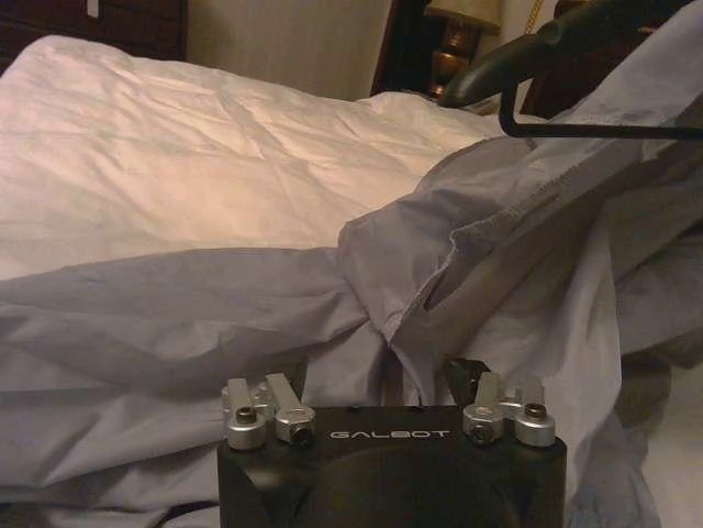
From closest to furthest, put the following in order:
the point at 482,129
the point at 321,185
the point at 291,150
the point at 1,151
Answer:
1. the point at 1,151
2. the point at 321,185
3. the point at 291,150
4. the point at 482,129

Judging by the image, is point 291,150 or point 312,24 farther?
point 312,24

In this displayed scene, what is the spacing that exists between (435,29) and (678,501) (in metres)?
3.630

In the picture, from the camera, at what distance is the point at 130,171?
566 mm

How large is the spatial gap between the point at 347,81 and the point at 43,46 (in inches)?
115.35

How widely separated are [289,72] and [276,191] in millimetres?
3258

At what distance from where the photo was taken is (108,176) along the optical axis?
538mm

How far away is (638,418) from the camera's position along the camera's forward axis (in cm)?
40.0

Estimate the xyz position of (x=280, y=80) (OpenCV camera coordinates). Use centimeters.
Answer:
(-58.6, -151.6, 346.1)

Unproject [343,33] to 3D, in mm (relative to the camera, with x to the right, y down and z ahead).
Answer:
(-84, -1921, 3501)

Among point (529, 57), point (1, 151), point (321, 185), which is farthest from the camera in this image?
point (321, 185)

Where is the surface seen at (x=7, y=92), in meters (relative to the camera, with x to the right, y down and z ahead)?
(-0.603, -0.307, 0.747)

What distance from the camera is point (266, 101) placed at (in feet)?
4.035

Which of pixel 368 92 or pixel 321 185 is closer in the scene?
pixel 321 185

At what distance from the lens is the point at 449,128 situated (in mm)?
1337

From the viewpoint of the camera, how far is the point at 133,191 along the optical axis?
532 millimetres

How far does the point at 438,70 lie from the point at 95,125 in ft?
7.447

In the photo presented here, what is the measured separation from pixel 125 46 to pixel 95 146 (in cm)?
243.6

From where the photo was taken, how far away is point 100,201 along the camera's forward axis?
19.37 inches

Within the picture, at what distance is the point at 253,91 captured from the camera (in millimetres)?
1341

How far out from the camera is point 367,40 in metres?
3.608

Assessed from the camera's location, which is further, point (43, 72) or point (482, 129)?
point (482, 129)

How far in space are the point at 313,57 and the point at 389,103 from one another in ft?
7.050
